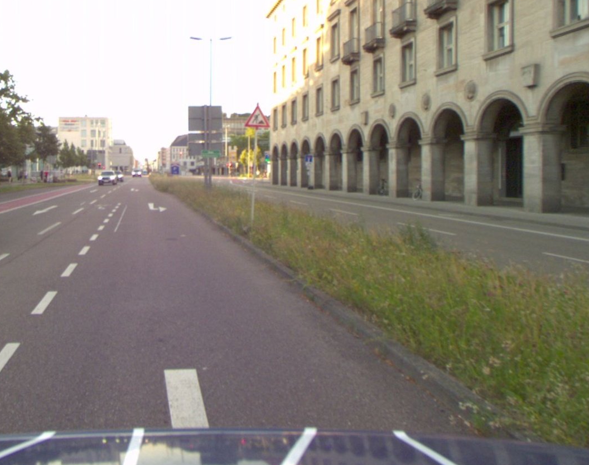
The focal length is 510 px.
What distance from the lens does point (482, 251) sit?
12.6m

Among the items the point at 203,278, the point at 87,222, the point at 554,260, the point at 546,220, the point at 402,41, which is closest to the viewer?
the point at 203,278

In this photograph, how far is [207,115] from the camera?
28300 mm

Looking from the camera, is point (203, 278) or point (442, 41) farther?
point (442, 41)

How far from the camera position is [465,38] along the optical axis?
2586 centimetres

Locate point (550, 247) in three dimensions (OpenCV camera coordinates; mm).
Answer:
(5494, 238, 14258)

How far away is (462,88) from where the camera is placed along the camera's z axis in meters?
26.4

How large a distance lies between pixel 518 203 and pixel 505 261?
56.9 ft

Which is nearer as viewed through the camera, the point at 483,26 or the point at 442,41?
the point at 483,26

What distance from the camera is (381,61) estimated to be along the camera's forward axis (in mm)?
34516

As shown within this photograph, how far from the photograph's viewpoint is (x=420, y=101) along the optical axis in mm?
29703

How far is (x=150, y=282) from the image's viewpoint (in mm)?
7375

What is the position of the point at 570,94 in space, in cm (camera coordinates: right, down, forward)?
(918, -504, 2145)

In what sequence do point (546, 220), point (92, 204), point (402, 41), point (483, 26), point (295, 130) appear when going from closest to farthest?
point (546, 220)
point (92, 204)
point (483, 26)
point (402, 41)
point (295, 130)

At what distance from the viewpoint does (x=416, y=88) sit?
30009 millimetres

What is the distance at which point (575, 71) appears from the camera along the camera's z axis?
20.5 m

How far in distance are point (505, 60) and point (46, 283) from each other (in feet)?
71.3

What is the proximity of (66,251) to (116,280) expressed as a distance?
10.5 ft

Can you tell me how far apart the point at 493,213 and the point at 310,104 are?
26411 mm

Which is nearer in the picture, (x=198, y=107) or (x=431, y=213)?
(x=431, y=213)

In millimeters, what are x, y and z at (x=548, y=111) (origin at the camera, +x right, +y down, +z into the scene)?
(8627, -4569, 21777)

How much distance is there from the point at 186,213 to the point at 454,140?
20.3m

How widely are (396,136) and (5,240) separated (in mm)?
25303
